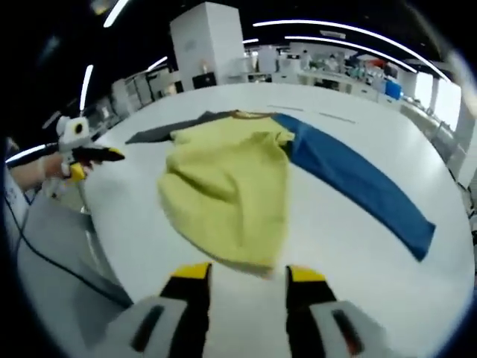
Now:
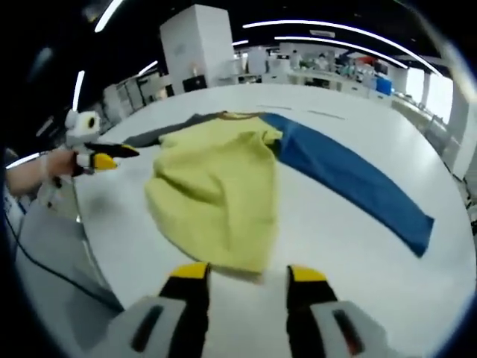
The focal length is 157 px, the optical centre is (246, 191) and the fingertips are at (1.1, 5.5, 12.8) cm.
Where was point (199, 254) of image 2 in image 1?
[211, 249]
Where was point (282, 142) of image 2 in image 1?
[294, 144]
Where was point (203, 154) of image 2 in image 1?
[217, 152]
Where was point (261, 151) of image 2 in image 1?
[274, 151]
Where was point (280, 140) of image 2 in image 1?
[292, 142]
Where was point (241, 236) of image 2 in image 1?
[253, 234]
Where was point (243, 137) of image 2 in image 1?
[256, 137]
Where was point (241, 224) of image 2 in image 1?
[254, 222]
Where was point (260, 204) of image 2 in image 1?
[272, 204]
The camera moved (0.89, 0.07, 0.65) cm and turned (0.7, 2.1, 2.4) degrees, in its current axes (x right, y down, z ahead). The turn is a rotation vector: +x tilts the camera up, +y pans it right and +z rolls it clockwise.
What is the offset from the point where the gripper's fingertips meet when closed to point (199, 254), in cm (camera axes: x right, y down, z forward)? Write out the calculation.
In image 1: (211, 249)
Lens distortion: small
Without the rotation = (211, 249) rotated by (-0.7, -2.1, -2.4) degrees = (207, 253)
Shift in x = 207 - 199 = 8 px, too small to triangulate
Estimated depth: about 14.4 cm
Right of the camera: about -4.7 cm
Down from the camera: about 6.4 cm
From the fingertips = (right, down, depth) - fingertips = (-4.7, 6.4, 14.4) - (1.1, 5.5, 12.8) = (-5.8, 0.9, 1.6) cm
Would the fingertips close on that exact spot? no
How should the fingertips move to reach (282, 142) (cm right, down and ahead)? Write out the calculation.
In image 1: (294, 144)
Lens distortion: small
Without the rotation = (294, 144) rotated by (-0.7, -2.1, -2.4) degrees = (286, 145)
Shift in x = 286 - 282 = 4 px, too small to triangulate
Estimated depth: about 26.2 cm
Right of the camera: about 6.5 cm
Down from the camera: about -8.6 cm
From the fingertips = (right, down, depth) - fingertips = (6.5, -8.6, 26.2) - (1.1, 5.5, 12.8) = (5.4, -14.1, 13.4) cm
Would the fingertips close on that exact spot? no
